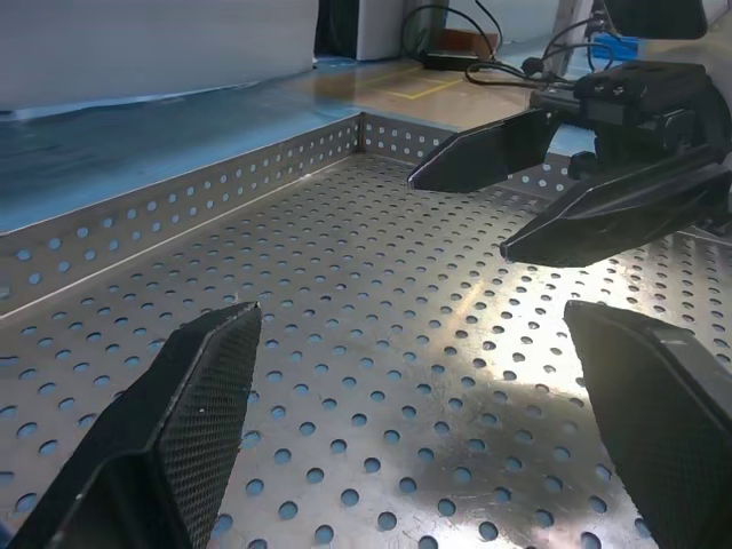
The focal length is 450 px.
the point at [515, 321] depth from viewpoint	24 cm
estimated 3D distance, the point at [515, 321] to the point at [72, 479]	22 cm
the point at [483, 416] camera depth	19 cm
distant one of the point at [255, 206], the point at [642, 54]	the point at [255, 206]
more distant: the point at [203, 206] or the point at [72, 479]	the point at [203, 206]
